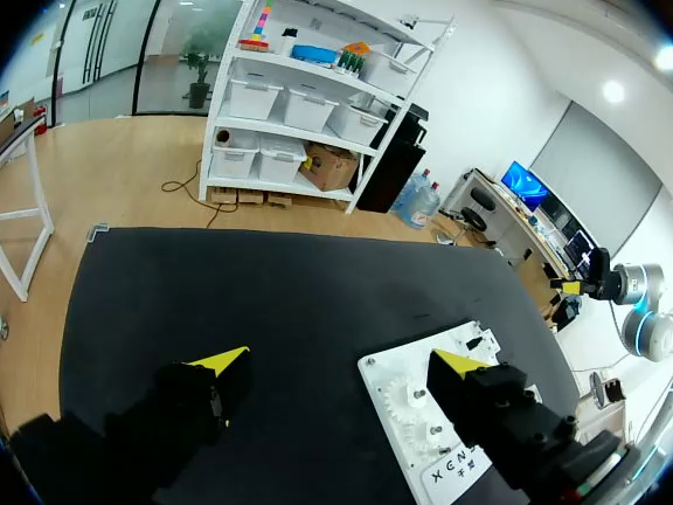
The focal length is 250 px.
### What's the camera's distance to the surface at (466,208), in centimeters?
207.4 cm

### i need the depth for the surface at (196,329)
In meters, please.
0.227 m

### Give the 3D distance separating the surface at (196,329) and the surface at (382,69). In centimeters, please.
155.5 cm

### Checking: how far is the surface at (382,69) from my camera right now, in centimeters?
115.3 cm

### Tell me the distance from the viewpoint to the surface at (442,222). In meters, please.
2.489 m

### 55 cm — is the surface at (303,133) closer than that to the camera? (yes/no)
no

